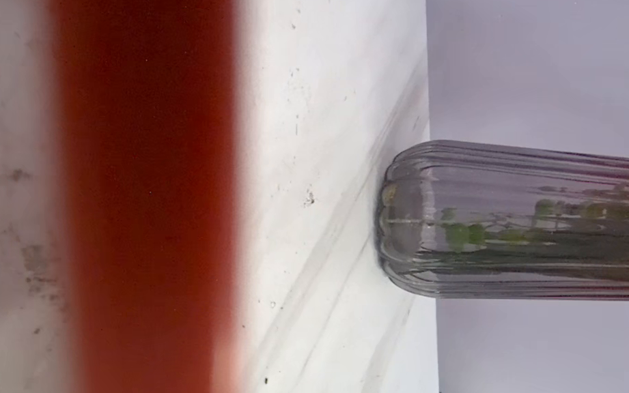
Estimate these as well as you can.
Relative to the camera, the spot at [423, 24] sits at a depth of 0.395 m.
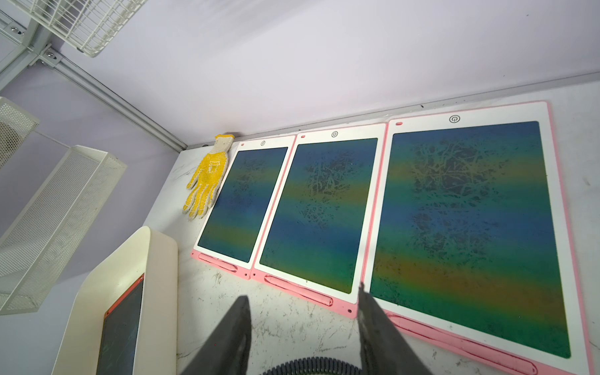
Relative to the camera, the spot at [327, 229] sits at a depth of 0.358 m.
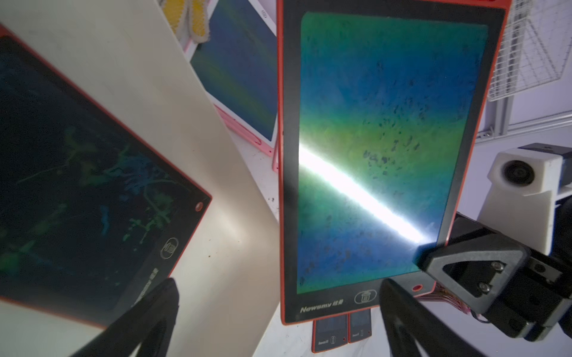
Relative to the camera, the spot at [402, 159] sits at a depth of 0.140 m.
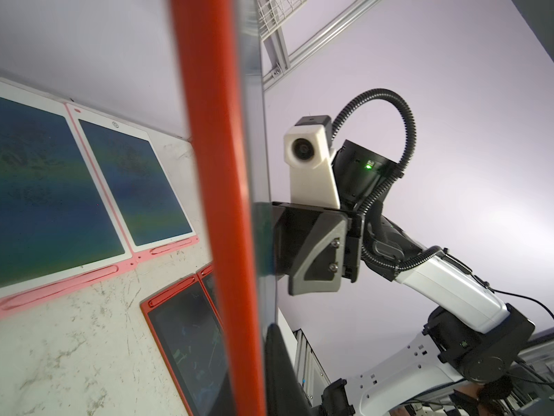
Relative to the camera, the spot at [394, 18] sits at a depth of 0.696 m.
